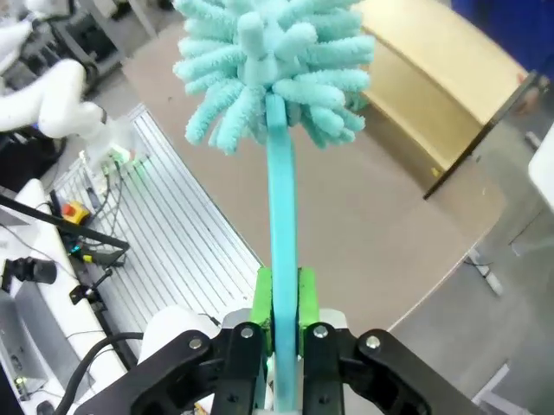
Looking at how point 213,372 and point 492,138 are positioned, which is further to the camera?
point 492,138

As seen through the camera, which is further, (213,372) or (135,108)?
(135,108)

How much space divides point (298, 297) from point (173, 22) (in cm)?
279.4

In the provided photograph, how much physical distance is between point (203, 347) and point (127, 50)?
2766 mm

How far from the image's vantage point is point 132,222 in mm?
948

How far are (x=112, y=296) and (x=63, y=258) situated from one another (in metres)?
0.21

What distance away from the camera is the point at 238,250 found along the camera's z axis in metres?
0.87

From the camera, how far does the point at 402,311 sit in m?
0.65

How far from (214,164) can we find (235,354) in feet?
2.47

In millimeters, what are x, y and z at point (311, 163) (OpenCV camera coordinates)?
(85, -125, 768)

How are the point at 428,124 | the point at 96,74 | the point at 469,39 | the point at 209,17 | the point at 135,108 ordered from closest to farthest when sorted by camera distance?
the point at 209,17 < the point at 469,39 < the point at 428,124 < the point at 135,108 < the point at 96,74

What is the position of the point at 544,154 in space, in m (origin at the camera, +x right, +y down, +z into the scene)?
(0.785, -0.174, 0.661)

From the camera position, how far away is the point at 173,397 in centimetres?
8.4

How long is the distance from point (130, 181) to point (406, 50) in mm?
921

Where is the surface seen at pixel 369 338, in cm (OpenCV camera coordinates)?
(3.1, 4.2, 9.7)

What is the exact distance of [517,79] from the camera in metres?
0.39

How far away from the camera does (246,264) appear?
2.821 ft

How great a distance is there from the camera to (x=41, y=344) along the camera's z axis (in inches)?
29.62

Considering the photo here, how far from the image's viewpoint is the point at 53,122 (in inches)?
25.53

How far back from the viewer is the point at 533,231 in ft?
4.49

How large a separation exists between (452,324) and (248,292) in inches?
45.94

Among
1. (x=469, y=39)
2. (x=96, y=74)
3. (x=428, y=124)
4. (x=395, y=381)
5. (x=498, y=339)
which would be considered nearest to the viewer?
(x=395, y=381)

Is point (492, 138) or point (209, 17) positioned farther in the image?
point (492, 138)
